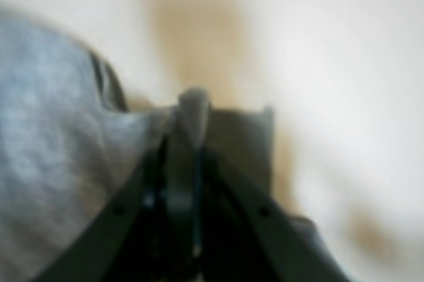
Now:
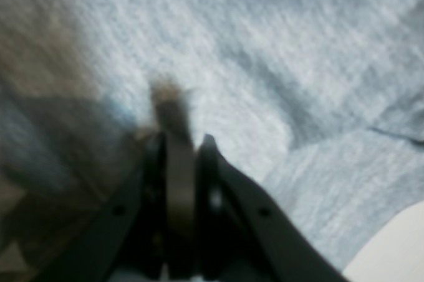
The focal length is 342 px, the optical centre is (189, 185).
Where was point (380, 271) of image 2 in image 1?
out of view
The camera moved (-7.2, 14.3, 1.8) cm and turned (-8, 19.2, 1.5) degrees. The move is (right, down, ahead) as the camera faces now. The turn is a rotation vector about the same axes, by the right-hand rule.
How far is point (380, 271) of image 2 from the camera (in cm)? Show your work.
In image 1: out of view, so can't triangulate
Depth ≈ 20.7 cm
